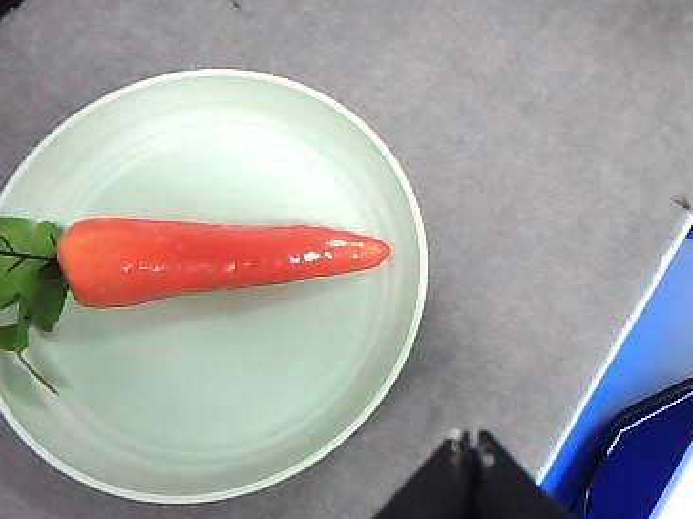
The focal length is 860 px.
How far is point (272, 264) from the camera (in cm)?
38.0
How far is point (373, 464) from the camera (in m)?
0.38
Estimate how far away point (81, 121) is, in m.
0.40
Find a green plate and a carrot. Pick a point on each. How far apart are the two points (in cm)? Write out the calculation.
Green plate: at (199, 397), depth ≈ 38.5 cm
Carrot: at (119, 260), depth ≈ 36.1 cm
Difference in the image plane ≈ 6.6 cm
Depth difference = 38.5 - 36.1 = 2.4 cm
Distance = √(difference in the image plane² + depth difference²) = √(6.6² + 2.4²) = 7.0 cm
